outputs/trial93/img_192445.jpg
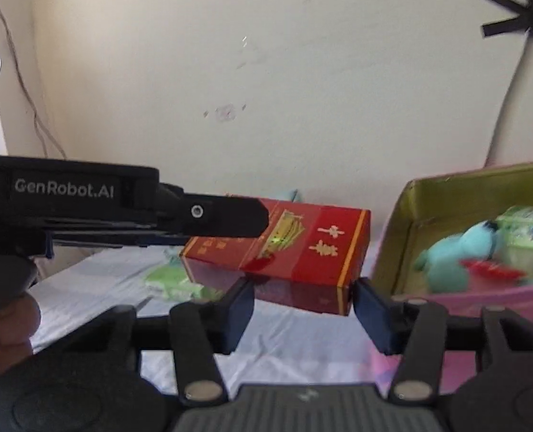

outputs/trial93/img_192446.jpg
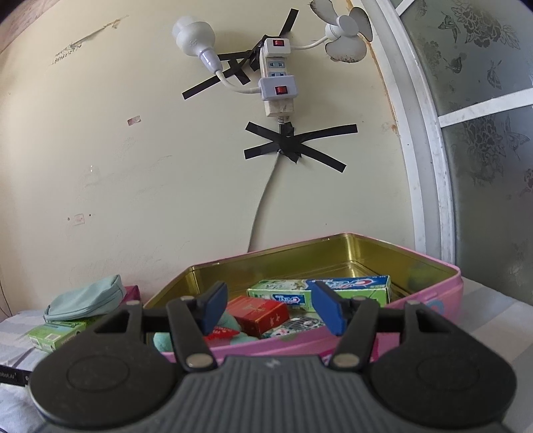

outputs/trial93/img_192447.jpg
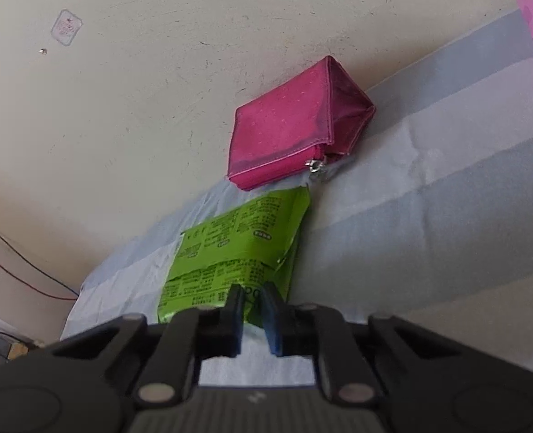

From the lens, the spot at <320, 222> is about 190 mm away.
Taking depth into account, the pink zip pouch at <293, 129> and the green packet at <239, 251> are 85 mm apart.
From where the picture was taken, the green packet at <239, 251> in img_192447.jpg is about 185 mm away.
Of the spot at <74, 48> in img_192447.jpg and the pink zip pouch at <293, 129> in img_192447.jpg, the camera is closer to the pink zip pouch at <293, 129> in img_192447.jpg.
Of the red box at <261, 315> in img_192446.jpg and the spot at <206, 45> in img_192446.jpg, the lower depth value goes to the red box at <261, 315> in img_192446.jpg.
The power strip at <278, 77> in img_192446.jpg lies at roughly 386 mm from the camera.
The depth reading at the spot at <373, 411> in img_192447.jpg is 54 mm.
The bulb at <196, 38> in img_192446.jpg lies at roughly 357 mm from the camera.
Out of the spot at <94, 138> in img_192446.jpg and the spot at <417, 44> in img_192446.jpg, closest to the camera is the spot at <417, 44> in img_192446.jpg.
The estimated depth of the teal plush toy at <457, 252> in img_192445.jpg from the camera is 231 mm.
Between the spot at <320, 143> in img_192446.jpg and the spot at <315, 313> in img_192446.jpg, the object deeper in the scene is the spot at <320, 143> in img_192446.jpg.
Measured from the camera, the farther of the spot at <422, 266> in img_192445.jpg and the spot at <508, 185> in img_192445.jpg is the spot at <508, 185> in img_192445.jpg.
